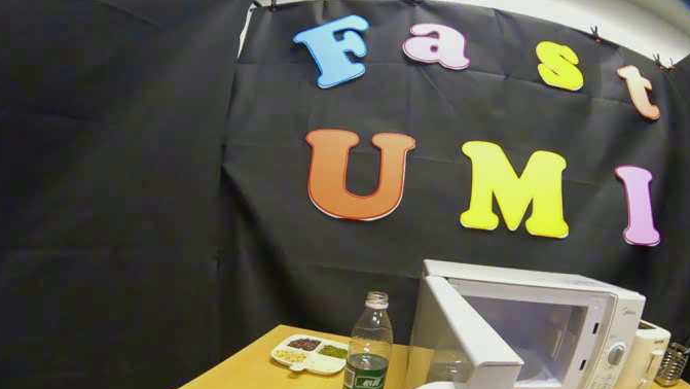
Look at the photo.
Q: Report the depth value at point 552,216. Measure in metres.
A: From the viewpoint of this photo, point 552,216 is 0.809m away.
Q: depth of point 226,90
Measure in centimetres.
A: Point 226,90 is at a depth of 92.2cm.
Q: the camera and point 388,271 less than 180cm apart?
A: Yes
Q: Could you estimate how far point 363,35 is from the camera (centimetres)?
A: Along the camera's viewing axis, point 363,35 is 103.0cm out.
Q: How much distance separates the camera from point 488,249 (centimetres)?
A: Point 488,249 appears at a camera distance of 82.7cm.
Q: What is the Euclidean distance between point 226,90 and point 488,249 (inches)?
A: Point 488,249 lies at a distance from point 226,90 of about 36.2in.
